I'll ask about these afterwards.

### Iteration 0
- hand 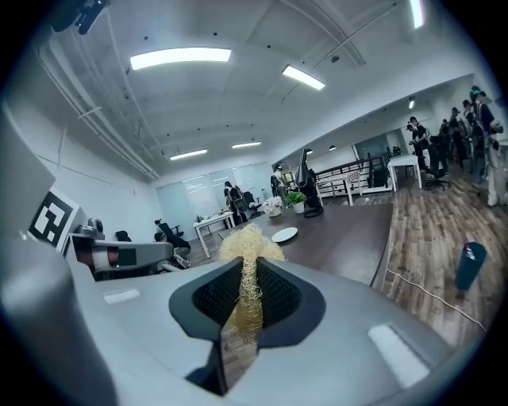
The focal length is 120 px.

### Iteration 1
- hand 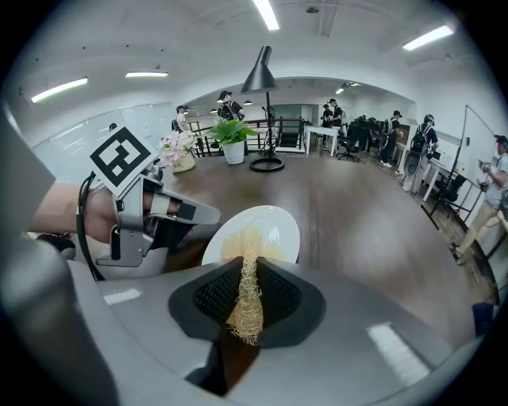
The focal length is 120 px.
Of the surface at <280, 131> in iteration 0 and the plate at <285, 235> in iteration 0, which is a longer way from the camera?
surface at <280, 131> in iteration 0
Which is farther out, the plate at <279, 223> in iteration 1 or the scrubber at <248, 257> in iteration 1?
plate
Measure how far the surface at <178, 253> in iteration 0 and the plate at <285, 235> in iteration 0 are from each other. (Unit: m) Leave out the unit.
2.36
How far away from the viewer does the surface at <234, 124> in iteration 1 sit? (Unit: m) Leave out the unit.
0.44
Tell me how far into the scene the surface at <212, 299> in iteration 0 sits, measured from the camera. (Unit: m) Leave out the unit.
0.06
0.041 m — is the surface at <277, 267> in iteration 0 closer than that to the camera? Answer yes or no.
No
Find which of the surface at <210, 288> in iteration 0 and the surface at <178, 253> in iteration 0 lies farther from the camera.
surface at <178, 253> in iteration 0
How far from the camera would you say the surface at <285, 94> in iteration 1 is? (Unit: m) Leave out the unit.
3.06
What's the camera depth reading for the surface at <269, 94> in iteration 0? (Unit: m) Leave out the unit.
2.85
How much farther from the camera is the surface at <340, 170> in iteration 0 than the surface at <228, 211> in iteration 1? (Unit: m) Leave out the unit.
3.11
